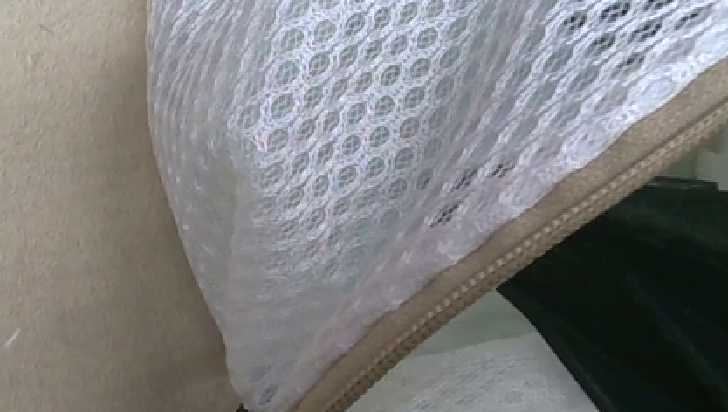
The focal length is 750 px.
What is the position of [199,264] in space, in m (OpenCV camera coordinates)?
(-0.029, 0.010, 0.131)

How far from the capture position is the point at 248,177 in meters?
0.114

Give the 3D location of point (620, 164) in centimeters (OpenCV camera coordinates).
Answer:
(2.9, -0.4, 8.6)

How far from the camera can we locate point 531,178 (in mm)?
90

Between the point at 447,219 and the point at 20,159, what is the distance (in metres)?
0.096

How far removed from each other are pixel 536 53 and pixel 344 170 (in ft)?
0.103

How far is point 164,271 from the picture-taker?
0.163 m

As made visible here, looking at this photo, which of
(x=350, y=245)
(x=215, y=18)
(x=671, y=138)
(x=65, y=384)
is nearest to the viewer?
(x=671, y=138)

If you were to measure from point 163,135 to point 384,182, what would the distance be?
0.049 metres

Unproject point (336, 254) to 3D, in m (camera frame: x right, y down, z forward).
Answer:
(-0.004, 0.007, 0.109)

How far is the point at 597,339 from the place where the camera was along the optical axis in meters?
0.123

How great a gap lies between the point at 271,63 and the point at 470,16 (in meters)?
0.030

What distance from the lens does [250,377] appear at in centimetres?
11.6

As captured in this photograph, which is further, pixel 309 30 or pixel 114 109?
pixel 114 109

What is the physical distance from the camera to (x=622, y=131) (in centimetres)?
8.7

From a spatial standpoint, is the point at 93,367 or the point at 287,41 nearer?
the point at 287,41

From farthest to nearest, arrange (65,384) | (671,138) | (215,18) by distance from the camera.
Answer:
(65,384), (215,18), (671,138)

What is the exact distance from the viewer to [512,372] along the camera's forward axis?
0.205m

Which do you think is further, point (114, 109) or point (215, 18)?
point (114, 109)

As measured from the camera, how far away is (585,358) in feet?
0.409

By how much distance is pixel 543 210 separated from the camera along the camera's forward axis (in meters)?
0.088

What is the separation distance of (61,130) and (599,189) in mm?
110
